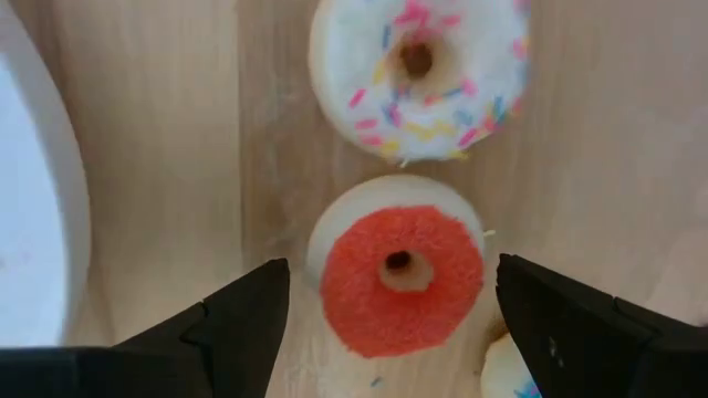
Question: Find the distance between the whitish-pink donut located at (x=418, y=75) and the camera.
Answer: roughly 8.6 cm

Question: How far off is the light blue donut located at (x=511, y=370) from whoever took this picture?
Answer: roughly 12.0 cm

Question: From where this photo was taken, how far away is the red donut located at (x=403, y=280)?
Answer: roughly 9.8 cm

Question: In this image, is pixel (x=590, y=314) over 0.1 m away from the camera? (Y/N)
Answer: N

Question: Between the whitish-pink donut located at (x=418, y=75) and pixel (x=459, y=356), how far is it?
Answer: roughly 10.2 cm

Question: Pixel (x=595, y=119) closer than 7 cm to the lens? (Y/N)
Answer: N

